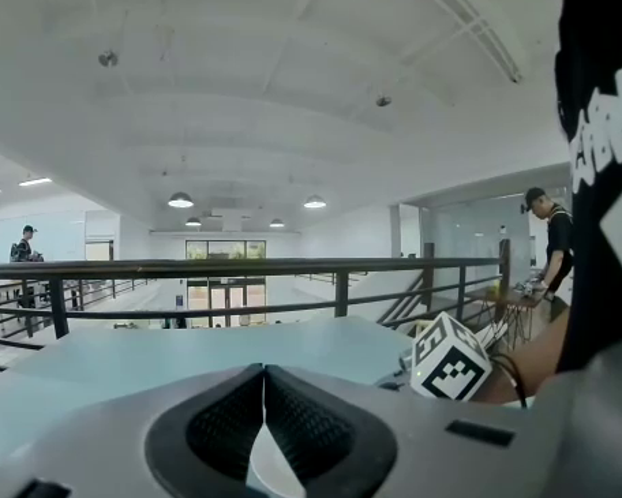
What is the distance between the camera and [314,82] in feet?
8.99

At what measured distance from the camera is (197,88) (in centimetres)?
236.3

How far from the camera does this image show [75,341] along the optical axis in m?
0.35

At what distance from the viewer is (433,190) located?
142.25 inches

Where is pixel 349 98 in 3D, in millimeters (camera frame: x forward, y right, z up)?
(3144, 742, 2475)

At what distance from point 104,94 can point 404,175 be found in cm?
537.0

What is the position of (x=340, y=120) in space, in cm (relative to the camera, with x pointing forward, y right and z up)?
(369.9, 63.3, 240.7)

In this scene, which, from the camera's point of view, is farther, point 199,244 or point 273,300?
point 273,300

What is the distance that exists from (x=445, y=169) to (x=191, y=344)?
4.23 metres

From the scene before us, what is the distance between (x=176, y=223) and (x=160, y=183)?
1.25m

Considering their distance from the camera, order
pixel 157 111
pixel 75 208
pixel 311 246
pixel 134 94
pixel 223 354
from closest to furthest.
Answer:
pixel 223 354
pixel 134 94
pixel 157 111
pixel 75 208
pixel 311 246

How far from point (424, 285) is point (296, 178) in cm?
400.6

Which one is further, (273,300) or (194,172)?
(273,300)

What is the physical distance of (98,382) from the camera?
0.24 metres

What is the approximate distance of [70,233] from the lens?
9.182 feet

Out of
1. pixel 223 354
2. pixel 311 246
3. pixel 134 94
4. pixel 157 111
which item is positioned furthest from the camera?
pixel 311 246

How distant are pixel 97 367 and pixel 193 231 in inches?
228.87

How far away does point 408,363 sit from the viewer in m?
0.24

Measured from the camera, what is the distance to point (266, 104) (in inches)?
120.81

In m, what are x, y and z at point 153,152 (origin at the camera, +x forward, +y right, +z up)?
(3.424, -3.237, 2.189)

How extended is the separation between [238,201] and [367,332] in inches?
219.06

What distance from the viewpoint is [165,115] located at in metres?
2.68

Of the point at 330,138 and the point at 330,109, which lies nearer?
the point at 330,109
